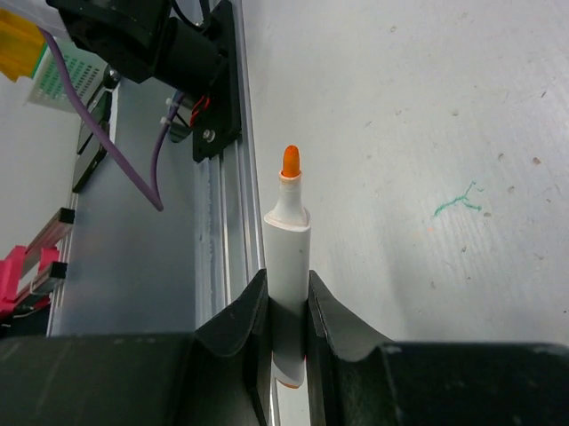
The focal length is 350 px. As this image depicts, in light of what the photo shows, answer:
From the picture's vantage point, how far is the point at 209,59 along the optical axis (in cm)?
35.0

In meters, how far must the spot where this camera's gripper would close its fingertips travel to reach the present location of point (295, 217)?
0.052

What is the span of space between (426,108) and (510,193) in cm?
7.2

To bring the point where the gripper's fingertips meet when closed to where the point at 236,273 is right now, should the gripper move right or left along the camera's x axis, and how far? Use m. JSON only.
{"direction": "left", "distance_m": 0.045}

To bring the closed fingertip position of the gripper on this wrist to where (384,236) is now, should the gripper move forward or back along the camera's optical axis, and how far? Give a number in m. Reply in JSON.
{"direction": "forward", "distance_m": 0.058}

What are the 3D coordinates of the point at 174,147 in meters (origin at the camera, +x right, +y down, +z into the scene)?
(-0.146, -0.088, 0.435)

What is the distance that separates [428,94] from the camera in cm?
20.7

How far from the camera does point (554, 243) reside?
14.9 centimetres

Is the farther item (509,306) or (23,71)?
(23,71)

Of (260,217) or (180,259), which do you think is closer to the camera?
(260,217)

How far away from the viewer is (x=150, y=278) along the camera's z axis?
406 millimetres

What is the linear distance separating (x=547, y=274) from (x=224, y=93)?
0.308 metres

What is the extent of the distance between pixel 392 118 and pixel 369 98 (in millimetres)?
27

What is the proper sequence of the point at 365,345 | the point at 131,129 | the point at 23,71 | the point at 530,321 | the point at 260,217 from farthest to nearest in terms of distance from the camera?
the point at 23,71 → the point at 131,129 → the point at 260,217 → the point at 530,321 → the point at 365,345

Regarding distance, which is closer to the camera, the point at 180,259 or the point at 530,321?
the point at 530,321

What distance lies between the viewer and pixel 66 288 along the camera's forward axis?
639 mm

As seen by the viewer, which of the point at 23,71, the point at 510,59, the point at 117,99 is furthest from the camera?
the point at 23,71

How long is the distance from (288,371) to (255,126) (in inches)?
9.76

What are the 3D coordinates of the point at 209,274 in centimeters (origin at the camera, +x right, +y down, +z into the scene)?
(-7.5, 5.1, 31.9)

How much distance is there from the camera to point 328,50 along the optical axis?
27.8 centimetres

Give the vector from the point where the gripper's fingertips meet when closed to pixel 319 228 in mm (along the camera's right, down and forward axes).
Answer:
(21, -11, 95)

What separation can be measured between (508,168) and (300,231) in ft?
0.412

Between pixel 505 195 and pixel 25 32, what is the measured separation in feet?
2.764

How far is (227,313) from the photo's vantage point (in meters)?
0.093

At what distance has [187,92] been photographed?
1.209 feet

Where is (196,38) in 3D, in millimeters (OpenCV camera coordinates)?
(-93, -177, 341)

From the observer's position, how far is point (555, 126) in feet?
0.518
